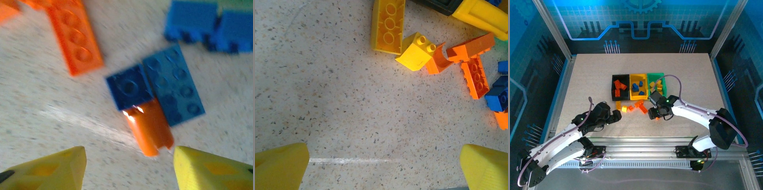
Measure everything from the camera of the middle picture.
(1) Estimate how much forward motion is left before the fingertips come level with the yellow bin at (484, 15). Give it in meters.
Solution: 0.162 meters
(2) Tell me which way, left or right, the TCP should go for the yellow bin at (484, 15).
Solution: right
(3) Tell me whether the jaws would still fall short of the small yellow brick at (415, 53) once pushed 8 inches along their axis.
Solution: no
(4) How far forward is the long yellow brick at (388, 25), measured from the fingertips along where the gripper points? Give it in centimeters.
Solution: 11.7 centimeters
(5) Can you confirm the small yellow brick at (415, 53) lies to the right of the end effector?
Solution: yes
